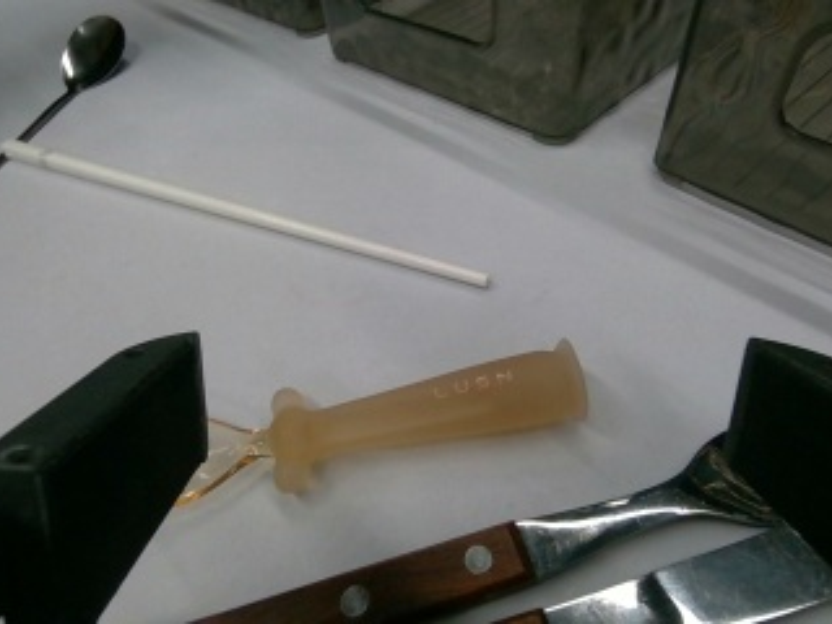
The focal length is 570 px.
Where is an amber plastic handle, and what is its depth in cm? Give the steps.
Pixel: (430, 412)
Edges: (268, 446), (585, 388)
Size in pixels = √((585 − 268)² + (446 − 388)²) = 322 px
True size ≈ 8.0 cm
Distance from the camera = focal length × true size / size in pixels = 570 × 8.0 / 322 = 14.2 cm
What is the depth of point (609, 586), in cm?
11.8
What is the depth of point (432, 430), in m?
0.139
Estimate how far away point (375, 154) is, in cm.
23.4
